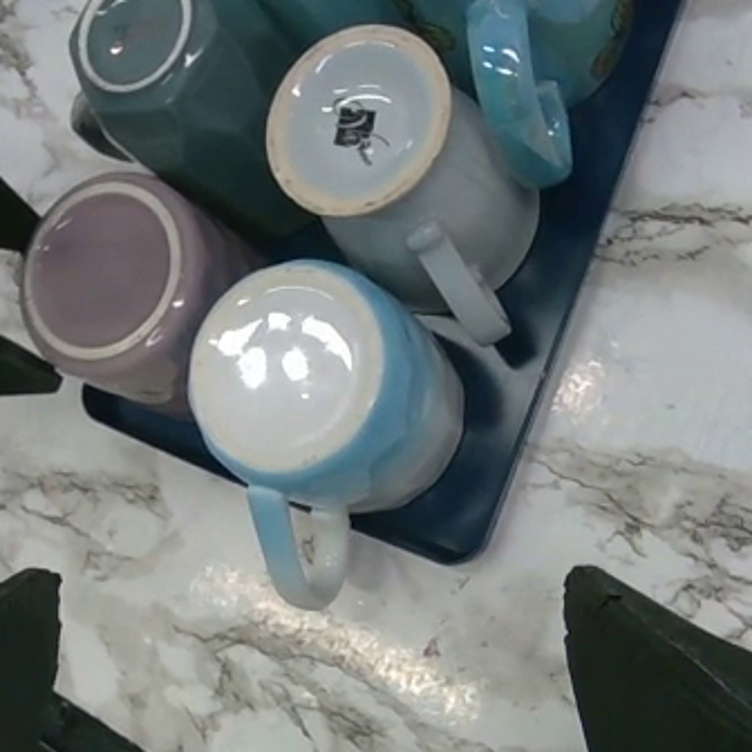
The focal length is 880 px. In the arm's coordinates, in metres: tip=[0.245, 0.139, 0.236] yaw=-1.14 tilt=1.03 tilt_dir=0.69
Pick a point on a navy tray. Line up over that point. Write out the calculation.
Navy tray: at (444, 527)
Where the gripper would land: (544, 574)
Error right in the image ≈ -0.040 m
Error up in the image ≈ 0.020 m
Image right, in the arm's axes = (cos(yaw), sin(yaw)) = (cos(-1.14), sin(-1.14)) = (0.418, -0.909)
Image up, in the arm's axes = (-sin(yaw), cos(yaw)) = (0.909, 0.418)
Move = error right · image right + error up · image up = -0.040 · (0.418, -0.909) + 0.020 · (0.909, 0.418) = (0.001, 0.045) m
Target = tip + move = (0.245, 0.139) + (0.001, 0.045) = (0.246, 0.184) m
Length of the move = √(0.001² + 0.045²) = 0.045 m
Lined up to begin with (within 0.02 m)? 0.045 ≥ 0.02, so no
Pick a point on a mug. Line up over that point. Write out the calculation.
Mug: at (379, 146)
Where the gripper would land: (544, 574)
Error right in the image ≈ -0.034 m
Error up in the image ≈ 0.144 m
Image right, in the arm's axes = (cos(yaw), sin(yaw)) = (cos(-1.14), sin(-1.14)) = (0.418, -0.909)
Image up, in the arm's axes = (-sin(yaw), cos(yaw)) = (0.909, 0.418)
Move = error right · image right + error up · image up = -0.034 · (0.418, -0.909) + 0.144 · (0.909, 0.418) = (0.117, 0.091) m
Target = tip + move = (0.245, 0.139) + (0.117, 0.091) = (0.362, 0.230) m
Length of the move = √(0.117² + 0.091²) = 0.148 m
Lined up to begin with (within 0.02 m)? 0.148 ≥ 0.02, so no
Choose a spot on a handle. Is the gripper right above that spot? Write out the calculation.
Handle: at (524, 108)
Where the gripper would land: (544, 574)
Error right in the image ≈ 0.015 m (measured parallel to the ground, though from here the point appears left of the landing spot)
Error up in the image ≈ 0.150 m
Image right, in the arm's axes = (cos(yaw), sin(yaw)) = (cos(-1.14), sin(-1.14)) = (0.418, -0.909)
Image up, in the arm's axes = (-sin(yaw), cos(yaw)) = (0.909, 0.418)
Move = error right · image right + error up · image up = 0.015 · (0.418, -0.909) + 0.150 · (0.909, 0.418) = (0.143, 0.049) m
Target = tip + move = (0.245, 0.139) + (0.143, 0.049) = (0.388, 0.188) m
Length of the move = √(0.143² + 0.049²) = 0.151 m
Lined up (within 0.02 m)? 0.151 ≥ 0.02, so no
